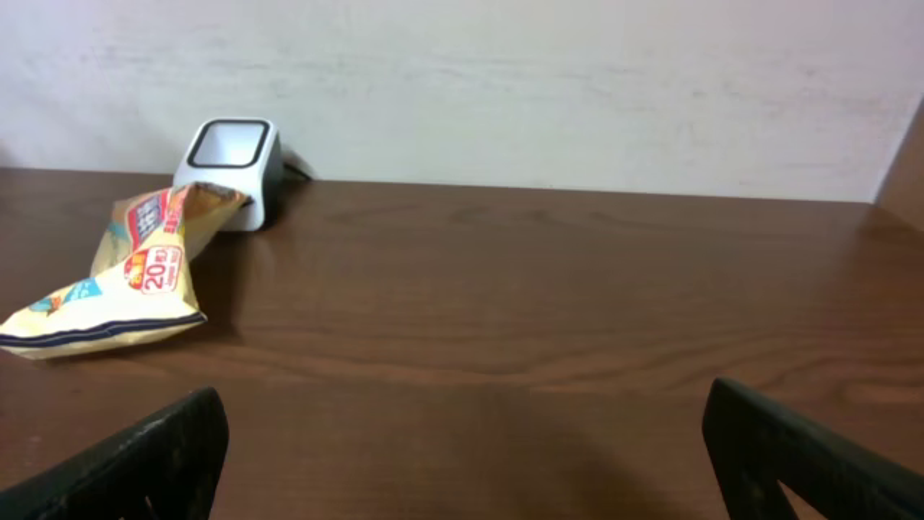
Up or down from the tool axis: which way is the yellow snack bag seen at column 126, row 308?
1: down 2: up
1: down
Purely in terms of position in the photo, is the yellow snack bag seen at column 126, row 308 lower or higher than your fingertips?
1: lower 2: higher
2: higher
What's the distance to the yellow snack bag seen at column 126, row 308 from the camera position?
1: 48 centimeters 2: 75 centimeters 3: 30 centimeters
3: 30 centimeters
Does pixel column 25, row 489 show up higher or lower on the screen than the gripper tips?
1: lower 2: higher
1: lower
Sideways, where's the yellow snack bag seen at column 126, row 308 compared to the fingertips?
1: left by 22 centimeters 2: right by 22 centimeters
1: left by 22 centimeters
